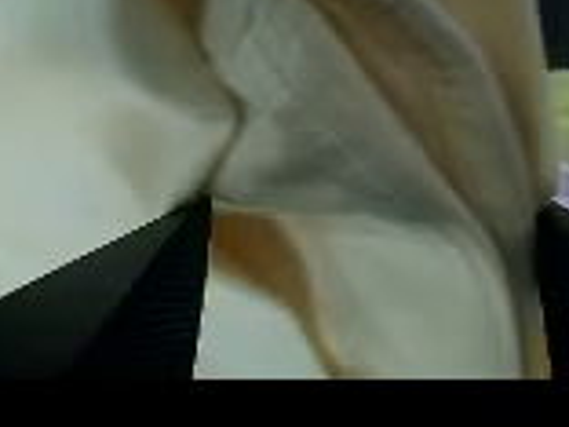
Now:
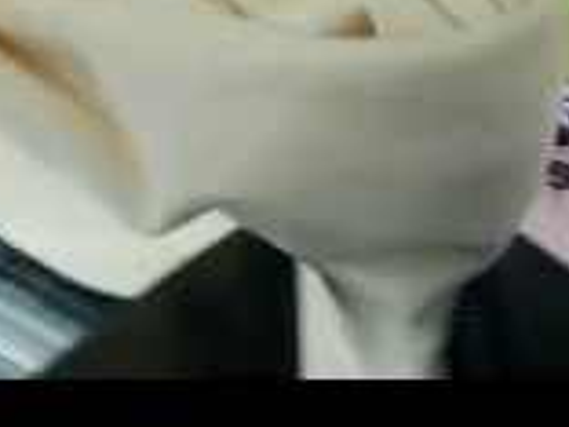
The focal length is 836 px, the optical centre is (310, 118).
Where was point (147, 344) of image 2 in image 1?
on the gripper
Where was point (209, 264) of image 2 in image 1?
on the gripper
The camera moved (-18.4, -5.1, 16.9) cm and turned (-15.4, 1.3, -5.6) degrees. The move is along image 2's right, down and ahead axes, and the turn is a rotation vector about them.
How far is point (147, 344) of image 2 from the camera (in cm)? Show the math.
Match in image 1: it moves with the camera, so can't triangulate
Depth ≈ 11.2 cm
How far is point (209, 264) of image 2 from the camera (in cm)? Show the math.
Match in image 1: it moves with the camera, so can't triangulate
Depth ≈ 13.9 cm
